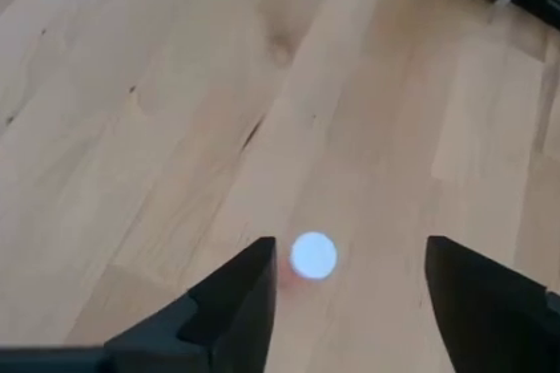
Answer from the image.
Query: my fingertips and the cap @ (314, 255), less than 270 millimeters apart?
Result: Yes
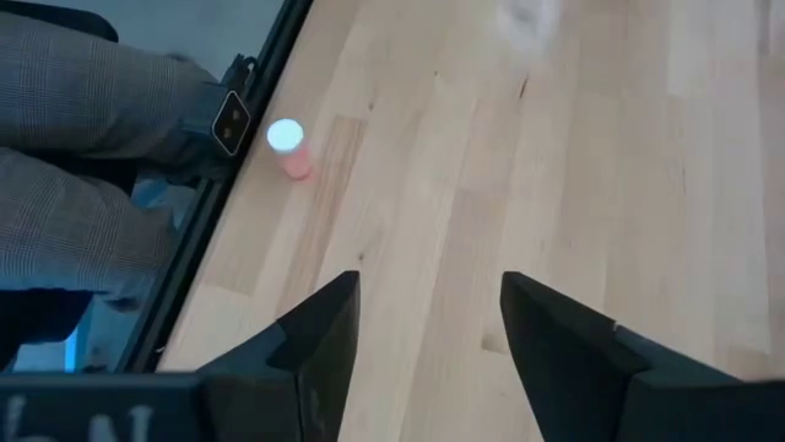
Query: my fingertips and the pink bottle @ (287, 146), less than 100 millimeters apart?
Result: No
